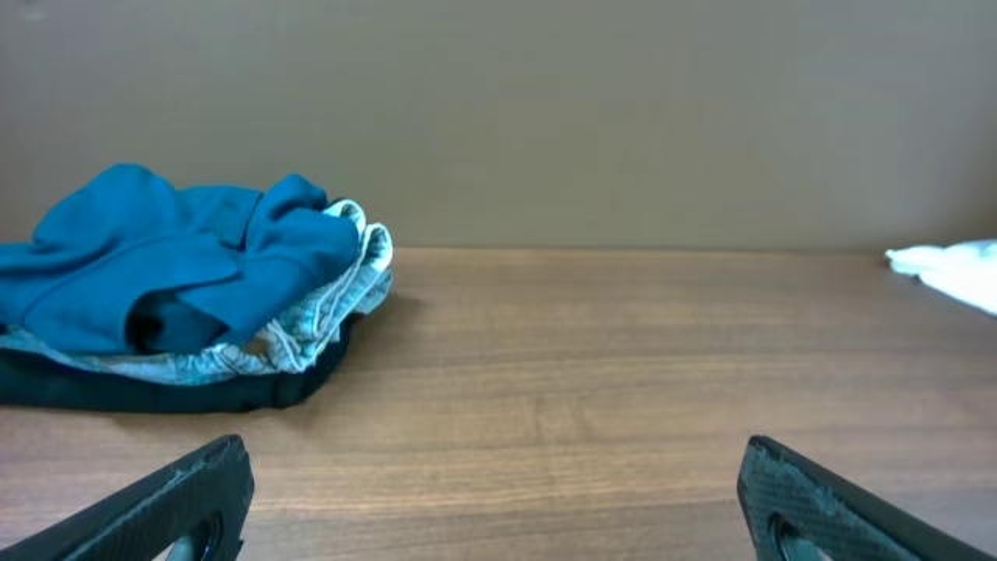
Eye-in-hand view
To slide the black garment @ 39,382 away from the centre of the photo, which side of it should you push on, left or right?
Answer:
right
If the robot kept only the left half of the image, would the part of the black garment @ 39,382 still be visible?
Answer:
yes
